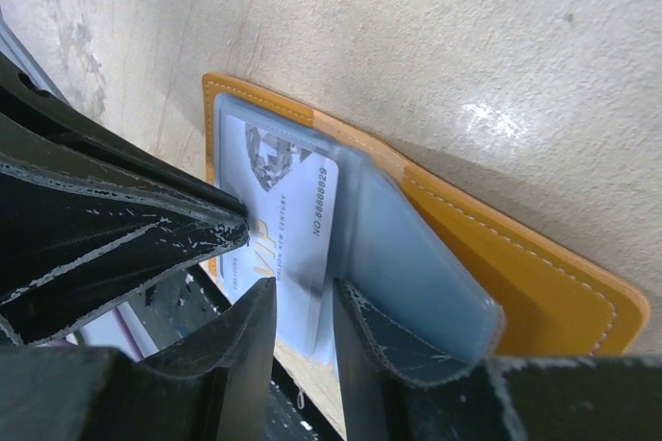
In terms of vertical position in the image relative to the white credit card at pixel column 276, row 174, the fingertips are further down.
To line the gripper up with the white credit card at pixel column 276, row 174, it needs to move 0.9 cm left.
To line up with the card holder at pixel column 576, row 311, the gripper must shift right.
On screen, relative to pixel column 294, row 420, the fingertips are higher.
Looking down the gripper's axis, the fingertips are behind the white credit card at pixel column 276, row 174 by 2.7 cm.
